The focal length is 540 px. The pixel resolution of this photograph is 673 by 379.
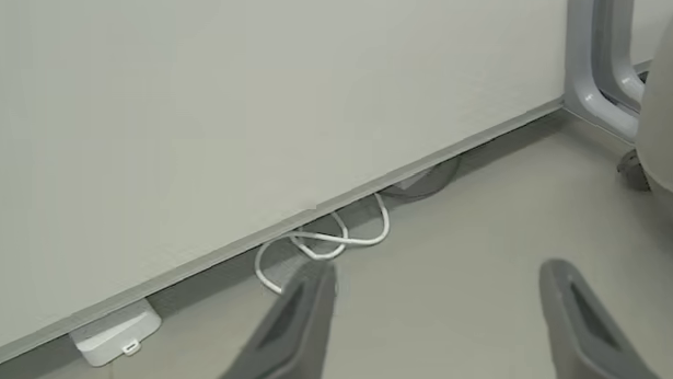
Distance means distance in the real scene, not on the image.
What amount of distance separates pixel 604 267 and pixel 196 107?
0.506 metres

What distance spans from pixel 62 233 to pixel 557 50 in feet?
2.157

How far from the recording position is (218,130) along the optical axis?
2.070 feet

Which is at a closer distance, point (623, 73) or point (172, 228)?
point (172, 228)

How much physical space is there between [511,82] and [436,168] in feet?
0.575

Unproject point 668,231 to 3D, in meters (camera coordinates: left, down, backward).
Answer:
(-0.431, 0.052, -0.628)

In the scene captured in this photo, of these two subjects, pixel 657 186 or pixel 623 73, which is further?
pixel 623 73

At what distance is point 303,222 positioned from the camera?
0.735m

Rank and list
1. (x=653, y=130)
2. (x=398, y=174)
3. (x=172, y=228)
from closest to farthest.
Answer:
(x=653, y=130)
(x=172, y=228)
(x=398, y=174)

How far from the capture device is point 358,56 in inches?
25.33

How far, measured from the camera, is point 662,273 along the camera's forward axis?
0.583 metres

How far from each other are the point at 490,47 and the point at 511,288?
318 mm

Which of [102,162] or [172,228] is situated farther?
[172,228]

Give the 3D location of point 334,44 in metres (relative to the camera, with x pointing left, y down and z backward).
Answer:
(-0.001, -0.161, -0.625)

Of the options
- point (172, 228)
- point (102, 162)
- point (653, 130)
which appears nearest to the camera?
point (653, 130)

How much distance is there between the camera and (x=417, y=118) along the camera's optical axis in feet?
2.341

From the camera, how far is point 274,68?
61.7 centimetres

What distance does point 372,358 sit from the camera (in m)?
0.609

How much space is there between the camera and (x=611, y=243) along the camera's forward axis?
0.641 metres

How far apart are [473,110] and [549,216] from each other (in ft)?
0.605

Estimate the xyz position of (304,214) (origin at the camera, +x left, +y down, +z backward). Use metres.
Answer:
(0.039, 0.033, -0.726)

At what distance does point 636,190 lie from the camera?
0.700 m

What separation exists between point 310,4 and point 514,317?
414 millimetres
